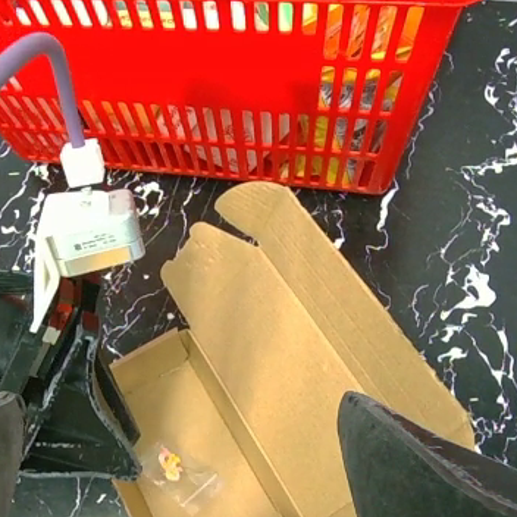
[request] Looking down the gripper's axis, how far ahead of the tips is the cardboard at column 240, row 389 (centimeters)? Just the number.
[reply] 15.6
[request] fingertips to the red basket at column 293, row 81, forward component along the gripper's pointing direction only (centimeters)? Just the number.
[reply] 32.3
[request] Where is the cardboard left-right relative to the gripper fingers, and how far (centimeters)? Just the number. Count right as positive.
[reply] +3.9
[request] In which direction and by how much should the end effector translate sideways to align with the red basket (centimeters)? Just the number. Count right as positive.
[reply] +7.7
